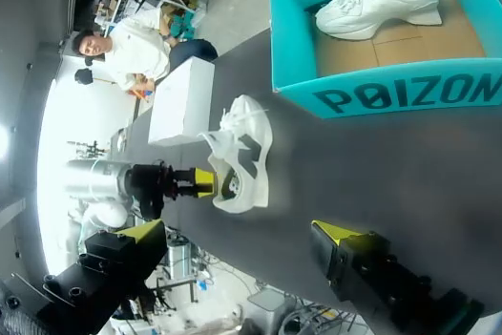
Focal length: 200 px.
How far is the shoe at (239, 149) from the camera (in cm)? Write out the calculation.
Actual size ≈ 26.0 cm
Edge pixels: (232, 104), (249, 209)
Size in the image = sqrt((249 - 232)^2 + (209 - 104)^2) = 106 px
Depth = focal length * actual size / size in the image = 200 * 26.0 / 106 = 49.1 cm
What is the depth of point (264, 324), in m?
0.884
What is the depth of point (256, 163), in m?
0.461
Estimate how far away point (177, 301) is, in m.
2.414
